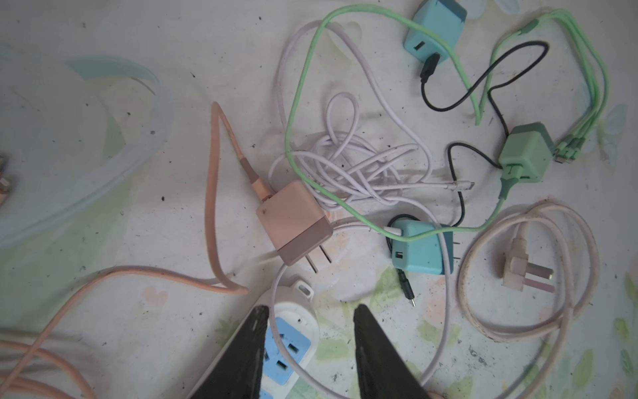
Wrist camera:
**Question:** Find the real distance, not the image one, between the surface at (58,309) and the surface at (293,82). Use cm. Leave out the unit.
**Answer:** 22.8

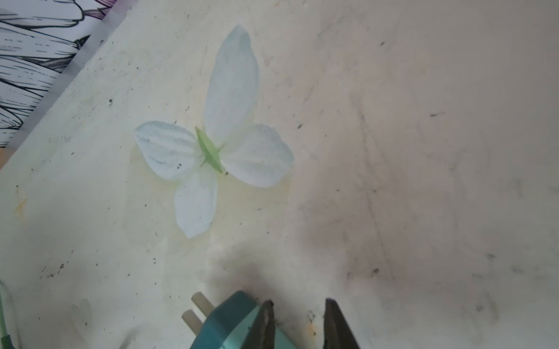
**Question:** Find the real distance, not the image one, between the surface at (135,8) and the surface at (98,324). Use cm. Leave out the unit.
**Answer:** 22.5

